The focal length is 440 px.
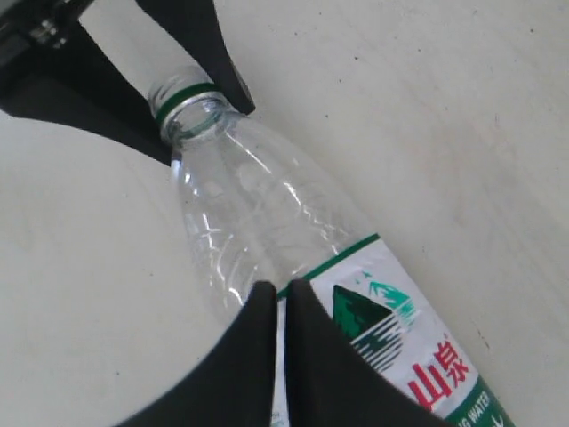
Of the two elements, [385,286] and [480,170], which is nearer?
[385,286]

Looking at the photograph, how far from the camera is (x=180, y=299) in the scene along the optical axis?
0.687 ft

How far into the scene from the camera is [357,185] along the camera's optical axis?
0.191m

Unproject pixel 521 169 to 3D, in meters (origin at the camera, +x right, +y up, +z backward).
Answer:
(0.094, 0.008, -0.174)

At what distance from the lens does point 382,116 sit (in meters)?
0.192

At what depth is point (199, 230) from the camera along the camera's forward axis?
0.531 feet

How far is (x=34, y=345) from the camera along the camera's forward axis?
0.230m

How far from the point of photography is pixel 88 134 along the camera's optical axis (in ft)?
0.783

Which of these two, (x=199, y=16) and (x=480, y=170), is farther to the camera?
(x=480, y=170)

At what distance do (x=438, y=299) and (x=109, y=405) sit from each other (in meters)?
0.161

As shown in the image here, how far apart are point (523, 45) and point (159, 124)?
150mm

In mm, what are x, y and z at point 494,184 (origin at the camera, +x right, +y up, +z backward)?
(84, 3, -176)

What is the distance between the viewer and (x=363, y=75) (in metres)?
0.197

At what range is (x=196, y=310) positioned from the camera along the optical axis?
0.676 ft

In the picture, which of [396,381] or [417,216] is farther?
[417,216]

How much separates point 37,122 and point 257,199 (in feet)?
0.544

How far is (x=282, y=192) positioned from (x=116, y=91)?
0.239 feet
